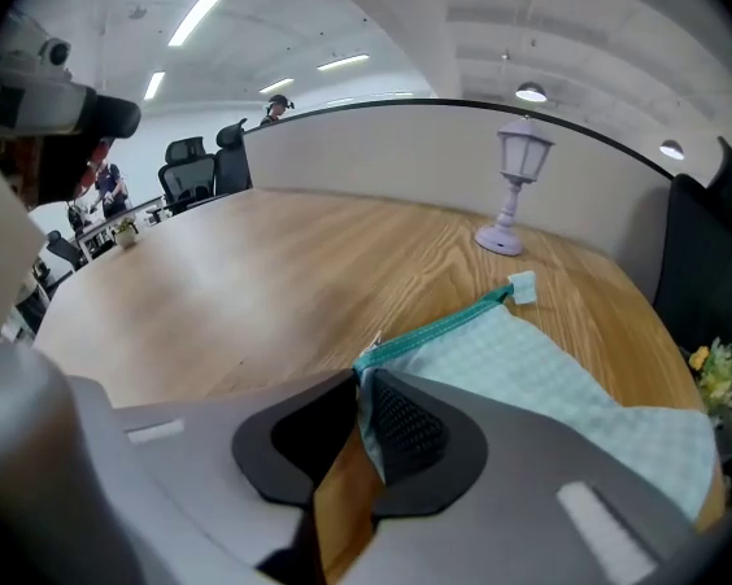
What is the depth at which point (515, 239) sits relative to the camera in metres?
0.24

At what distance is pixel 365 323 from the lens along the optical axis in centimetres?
15.7

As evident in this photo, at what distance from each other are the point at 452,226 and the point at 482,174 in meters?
0.18

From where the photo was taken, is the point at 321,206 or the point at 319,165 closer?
the point at 321,206

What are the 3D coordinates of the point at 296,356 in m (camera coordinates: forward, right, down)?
(0.134, -0.049, 0.046)

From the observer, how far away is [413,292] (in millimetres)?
186

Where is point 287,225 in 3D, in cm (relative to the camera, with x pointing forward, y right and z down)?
(34.3, -14.9, -12.6)

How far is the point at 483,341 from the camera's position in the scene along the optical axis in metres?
0.13

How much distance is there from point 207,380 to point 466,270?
0.27 metres

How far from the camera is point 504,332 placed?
0.441ft

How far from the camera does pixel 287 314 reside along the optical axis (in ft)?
0.54

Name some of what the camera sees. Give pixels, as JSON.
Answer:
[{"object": "pouch", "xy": [565, 394]}]

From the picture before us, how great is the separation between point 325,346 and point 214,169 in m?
1.90

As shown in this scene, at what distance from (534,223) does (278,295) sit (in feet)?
1.74

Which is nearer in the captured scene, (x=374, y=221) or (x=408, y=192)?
(x=374, y=221)

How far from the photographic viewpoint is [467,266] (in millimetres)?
222

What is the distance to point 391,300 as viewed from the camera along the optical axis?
178 mm

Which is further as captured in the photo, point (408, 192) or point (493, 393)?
point (408, 192)
